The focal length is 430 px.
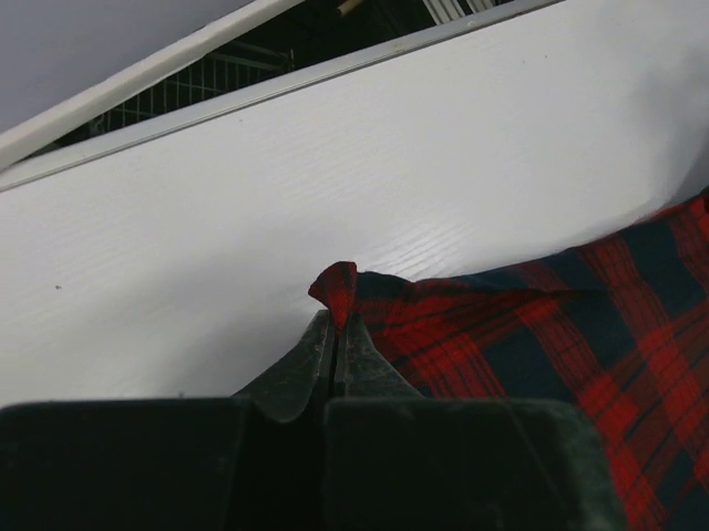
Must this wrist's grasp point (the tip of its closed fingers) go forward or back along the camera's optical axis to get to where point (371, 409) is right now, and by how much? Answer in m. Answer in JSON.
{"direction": "back", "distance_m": 0.116}

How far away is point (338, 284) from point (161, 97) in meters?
0.162

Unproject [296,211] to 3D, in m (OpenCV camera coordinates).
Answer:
(-0.033, -0.032, 0.233)

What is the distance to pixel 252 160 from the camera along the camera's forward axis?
0.231 meters

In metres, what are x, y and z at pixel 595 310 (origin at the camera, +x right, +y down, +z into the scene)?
(0.151, 0.025, 0.273)

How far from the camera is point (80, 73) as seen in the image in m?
0.209

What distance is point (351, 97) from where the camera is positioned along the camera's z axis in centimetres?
25.8

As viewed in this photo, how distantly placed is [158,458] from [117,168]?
215 millimetres

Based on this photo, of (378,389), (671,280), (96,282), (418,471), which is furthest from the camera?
(671,280)

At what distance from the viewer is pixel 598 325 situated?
10.71 inches

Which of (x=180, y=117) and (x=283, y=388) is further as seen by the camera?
(x=180, y=117)

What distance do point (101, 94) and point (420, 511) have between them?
0.246m

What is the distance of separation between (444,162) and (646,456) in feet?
0.725

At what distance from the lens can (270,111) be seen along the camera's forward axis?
0.787ft

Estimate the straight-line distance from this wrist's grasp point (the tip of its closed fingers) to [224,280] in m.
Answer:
0.089

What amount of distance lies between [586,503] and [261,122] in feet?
0.786

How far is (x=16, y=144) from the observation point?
0.199 meters

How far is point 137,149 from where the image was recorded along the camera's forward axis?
0.213 m

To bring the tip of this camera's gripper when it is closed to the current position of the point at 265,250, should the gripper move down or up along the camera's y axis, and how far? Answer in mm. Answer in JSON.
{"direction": "up", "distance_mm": 27}

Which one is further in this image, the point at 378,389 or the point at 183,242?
the point at 183,242

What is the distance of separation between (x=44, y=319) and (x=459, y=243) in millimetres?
214

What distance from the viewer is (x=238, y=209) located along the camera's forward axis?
223 mm

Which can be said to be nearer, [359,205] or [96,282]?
[96,282]

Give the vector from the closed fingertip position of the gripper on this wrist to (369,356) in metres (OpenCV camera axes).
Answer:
(0.009, 0.003, -0.049)

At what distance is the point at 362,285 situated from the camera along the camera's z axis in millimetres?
202

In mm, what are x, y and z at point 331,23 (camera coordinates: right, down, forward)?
(-52, -496, 859)

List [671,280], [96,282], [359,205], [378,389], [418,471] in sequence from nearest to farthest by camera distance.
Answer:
1. [418,471]
2. [378,389]
3. [96,282]
4. [359,205]
5. [671,280]
